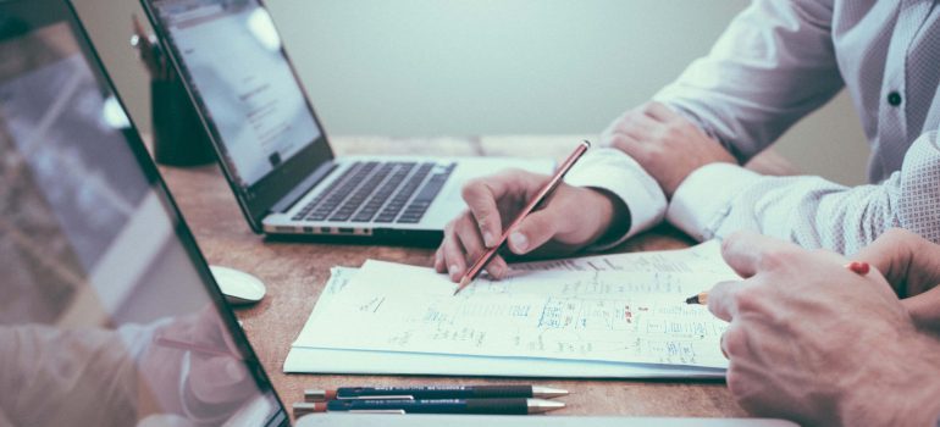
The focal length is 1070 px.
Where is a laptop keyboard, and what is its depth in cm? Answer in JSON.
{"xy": [379, 193], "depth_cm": 89.7}
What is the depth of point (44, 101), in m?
0.497
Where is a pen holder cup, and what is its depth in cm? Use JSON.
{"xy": [177, 127], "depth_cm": 102.2}
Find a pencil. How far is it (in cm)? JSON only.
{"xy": [849, 266], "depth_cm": 59.5}
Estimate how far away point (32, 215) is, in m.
0.477
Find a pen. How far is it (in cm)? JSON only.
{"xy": [431, 405], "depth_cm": 58.1}
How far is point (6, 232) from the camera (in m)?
0.466
